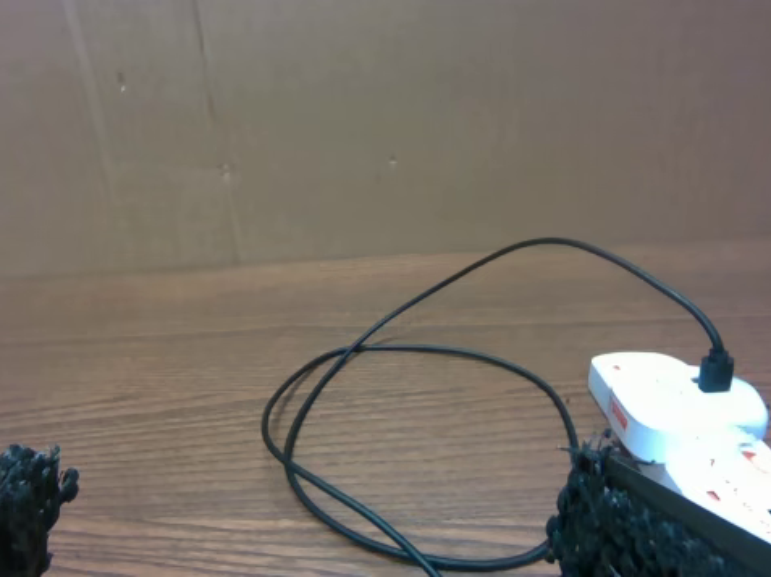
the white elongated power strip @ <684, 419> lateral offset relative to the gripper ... 0.191 meters to the right
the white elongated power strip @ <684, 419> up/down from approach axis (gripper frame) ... 0.105 meters down
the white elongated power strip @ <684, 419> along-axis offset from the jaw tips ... 0.146 meters
